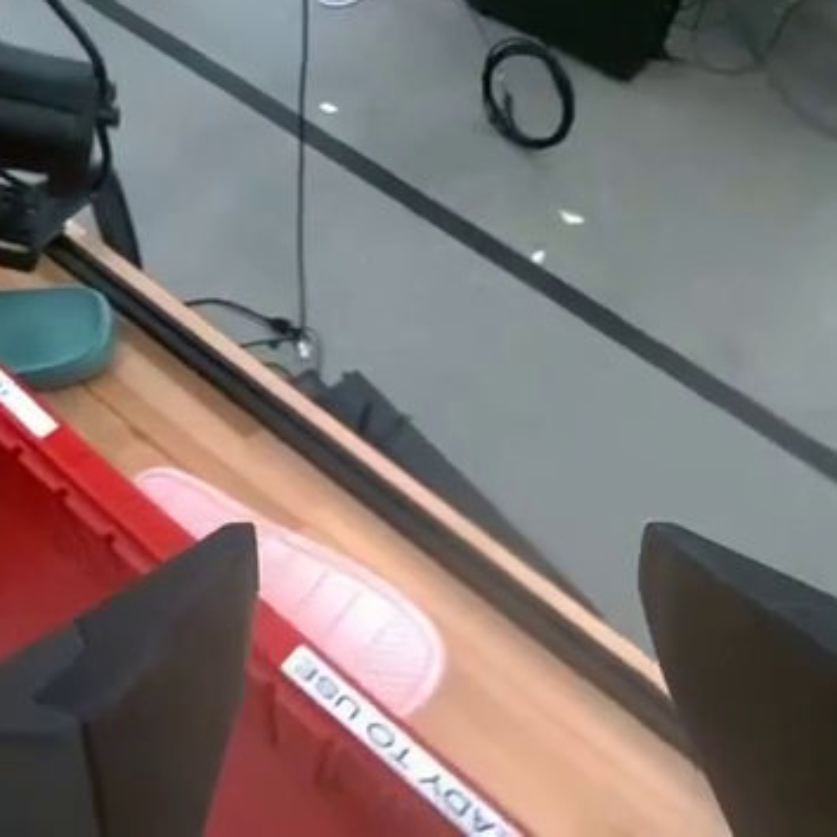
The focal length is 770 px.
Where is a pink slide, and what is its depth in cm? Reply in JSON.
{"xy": [344, 608], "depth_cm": 45.2}
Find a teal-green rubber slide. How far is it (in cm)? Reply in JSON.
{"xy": [46, 329], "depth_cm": 59.1}
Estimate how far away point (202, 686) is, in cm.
8.1
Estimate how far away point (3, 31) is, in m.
2.135
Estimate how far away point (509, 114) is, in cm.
205.3
